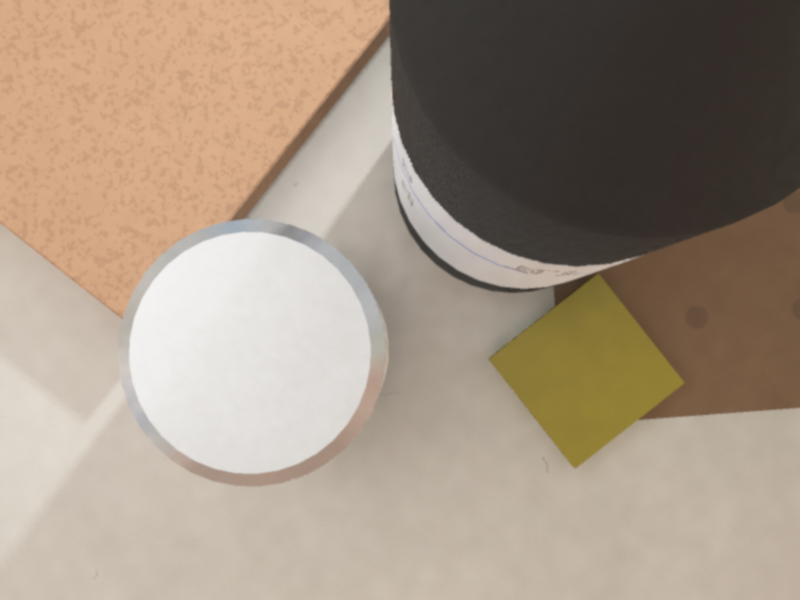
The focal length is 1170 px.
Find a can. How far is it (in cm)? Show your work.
Location: (252, 352)
Edges: (128, 303), (375, 402)
Apparent span = √((375 - 128)² + (402 - 303)²) = 266 px
Real span ≈ 7.3 cm
Depth = focal length · real span / apparent span = 1170 · 7.3 / 266 = 32.1 cm
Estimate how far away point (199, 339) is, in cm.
32.0
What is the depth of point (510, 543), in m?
0.43
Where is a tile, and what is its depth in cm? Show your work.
Location: (586, 370)
Edges: (543, 316), (629, 425)
Apparent span = √((629 - 543)² + (425 - 316)²) = 139 px
Real span ≈ 5.0 cm
Depth = focal length · real span / apparent span = 1170 · 5.0 / 139 = 42.1 cm
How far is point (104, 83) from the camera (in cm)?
41.1
